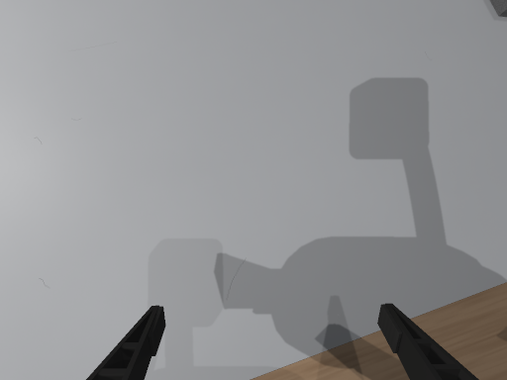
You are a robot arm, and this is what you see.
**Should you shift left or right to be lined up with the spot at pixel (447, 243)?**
Hmm, right.

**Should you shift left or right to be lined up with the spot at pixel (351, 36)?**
Hmm, right.

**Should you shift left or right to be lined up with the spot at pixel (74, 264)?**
Hmm, left.

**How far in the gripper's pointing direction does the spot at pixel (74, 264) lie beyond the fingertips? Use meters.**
0.051 m or so.

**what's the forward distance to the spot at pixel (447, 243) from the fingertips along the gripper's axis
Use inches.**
2.0 in in the pointing direction.

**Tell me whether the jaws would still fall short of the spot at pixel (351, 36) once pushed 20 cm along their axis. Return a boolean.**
false

